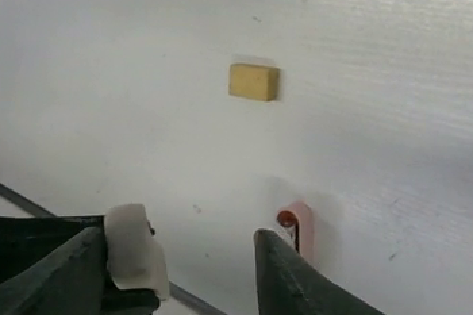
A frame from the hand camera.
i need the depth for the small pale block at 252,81 Measured from the camera, the small pale block at 252,81 is 35.7 cm away.
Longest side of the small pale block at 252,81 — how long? The actual length of the small pale block at 252,81 is close to 3.4 cm.
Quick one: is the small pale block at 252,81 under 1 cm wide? no
